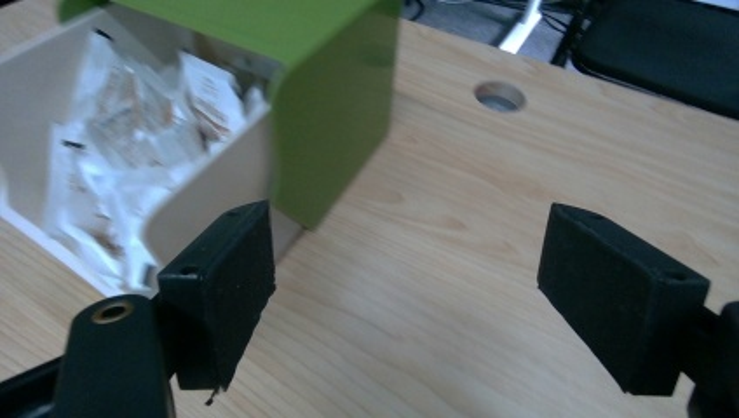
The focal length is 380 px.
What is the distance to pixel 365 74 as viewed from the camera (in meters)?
0.239

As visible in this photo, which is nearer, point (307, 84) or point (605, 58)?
point (307, 84)

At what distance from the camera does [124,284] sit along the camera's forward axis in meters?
0.176

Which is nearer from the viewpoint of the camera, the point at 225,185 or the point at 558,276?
the point at 558,276

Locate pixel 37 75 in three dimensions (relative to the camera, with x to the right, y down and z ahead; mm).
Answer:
(-174, -70, 198)

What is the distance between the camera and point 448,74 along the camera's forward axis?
0.388m

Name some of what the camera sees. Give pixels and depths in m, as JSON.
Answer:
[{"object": "box wall", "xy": [215, 187], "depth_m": 0.159}]

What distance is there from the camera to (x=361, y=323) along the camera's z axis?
227 mm

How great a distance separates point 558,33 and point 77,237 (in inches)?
72.92

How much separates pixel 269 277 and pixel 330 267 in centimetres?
15.7

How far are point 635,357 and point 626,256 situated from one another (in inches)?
0.73

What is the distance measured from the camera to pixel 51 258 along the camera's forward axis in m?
0.245

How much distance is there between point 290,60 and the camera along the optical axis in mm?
166

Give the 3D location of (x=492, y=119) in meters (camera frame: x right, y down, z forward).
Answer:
(0.113, -0.082, 0.347)

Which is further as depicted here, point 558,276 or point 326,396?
point 326,396

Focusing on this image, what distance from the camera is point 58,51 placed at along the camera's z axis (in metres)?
0.201

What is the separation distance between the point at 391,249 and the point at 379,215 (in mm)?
30

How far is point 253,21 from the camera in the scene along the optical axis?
191mm
